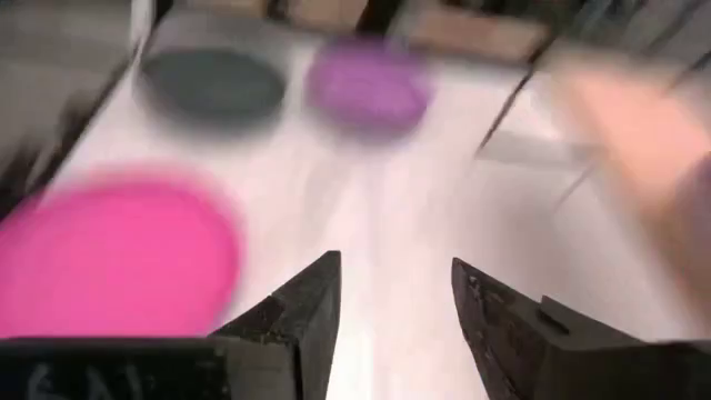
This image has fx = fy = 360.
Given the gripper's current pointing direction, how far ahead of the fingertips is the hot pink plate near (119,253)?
7.8 inches more.

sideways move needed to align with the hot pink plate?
9.1 inches to the left, more or less.

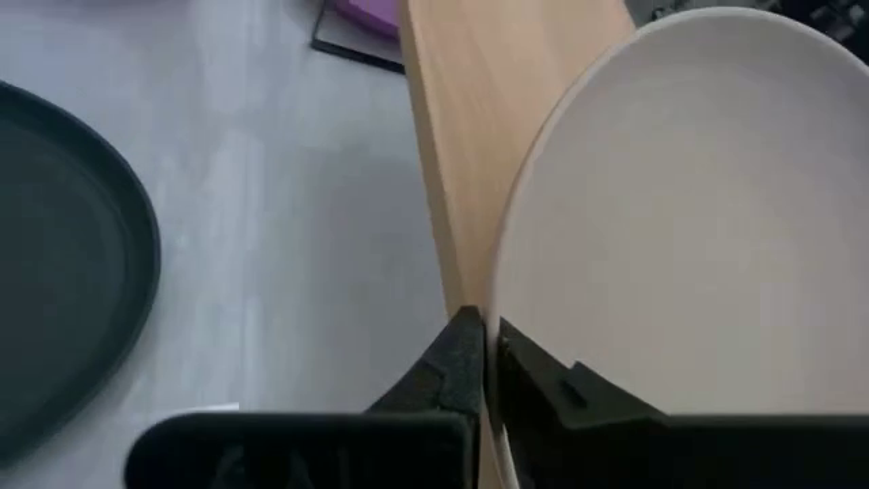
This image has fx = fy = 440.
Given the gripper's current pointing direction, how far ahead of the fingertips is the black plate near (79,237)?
4.1 inches more.

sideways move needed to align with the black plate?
7.2 inches to the left, more or less.

